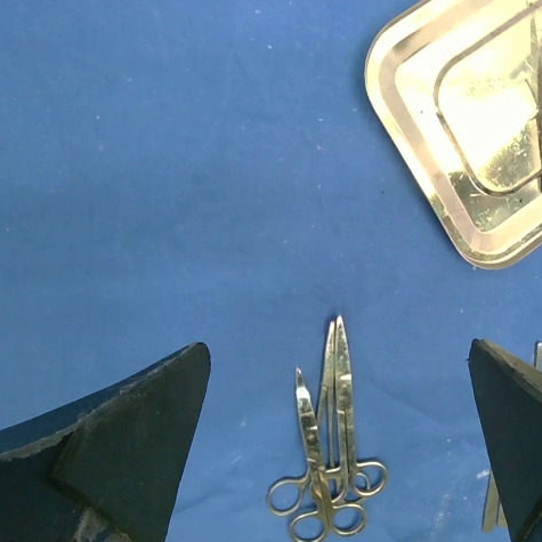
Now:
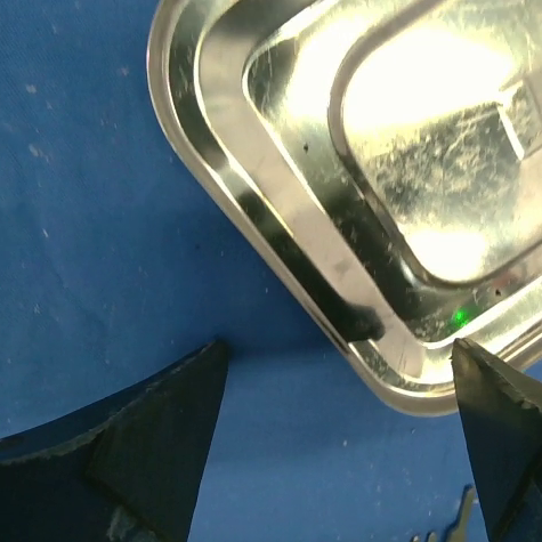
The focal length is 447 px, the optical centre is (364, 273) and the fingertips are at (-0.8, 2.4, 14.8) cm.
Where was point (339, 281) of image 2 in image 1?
[436, 184]
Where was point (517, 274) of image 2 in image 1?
[533, 188]
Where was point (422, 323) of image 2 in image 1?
[479, 217]
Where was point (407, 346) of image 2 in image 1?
[471, 229]
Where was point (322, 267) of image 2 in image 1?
[428, 175]
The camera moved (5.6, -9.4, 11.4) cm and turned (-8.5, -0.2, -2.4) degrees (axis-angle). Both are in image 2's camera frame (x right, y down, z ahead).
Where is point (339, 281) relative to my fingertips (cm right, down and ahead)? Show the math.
Same point in image 1: (436, 184)
Lens distortion: small
Without the rotation = (436, 184) rotated by (8.5, 0.2, 2.4) degrees = (446, 116)
Parallax in y = 116 - 281 = -165 px
Pixels from centre = 116 - 273 = -157 px
Depth = (focal length * move down - pixels from centre * move ahead) / parallax = (447 * (-9.4) - (-157) * 11.4) / (-165) = (-4201.8 - (-1789.8)) / (-165) = -2412 / (-165) = 14.6 cm
Right of the camera = (x - centre x) * depth / focal length = (339 - 364) * 14.6 / 447 = -0.8 cm
Down from the camera = (y - centre y) * depth / focal length = (281 - 273) * 14.6 / 447 = 0.3 cm
Offset = (right, down, depth) - fingertips = (-0.8, 0.3, 14.6) - (-0.8, 2.4, 14.8) = (0.0, -2.1, -0.2) cm
Between the fingers? maybe
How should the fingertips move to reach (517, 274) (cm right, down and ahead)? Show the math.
Same point in image 1: (533, 188)
Lens distortion: small
Without the rotation = (533, 188) rotated by (8.5, 0.2, 2.4) degrees = (546, 124)
Parallax in y = 124 - 274 = -150 px
Pixels from centre = 124 - 273 = -149 px
Depth = (focal length * move down - pixels from centre * move ahead) / parallax = (447 * (-9.4) - (-149) * 11.4) / (-150) = (-4201.8 - (-1698.6)) / (-150) = -2503.2 / (-150) = 16.7 cm
Right of the camera = (x - centre x) * depth / focal length = (517 - 364) * 16.7 / 447 = 5.7 cm
Down from the camera = (y - centre y) * depth / focal length = (274 - 273) * 16.7 / 447 = 0.0 cm
Offset = (right, down, depth) - fingertips = (5.7, 0.0, 16.7) - (-0.8, 2.4, 14.8) = (6.5, -2.4, 1.9) cm
Between the fingers? no
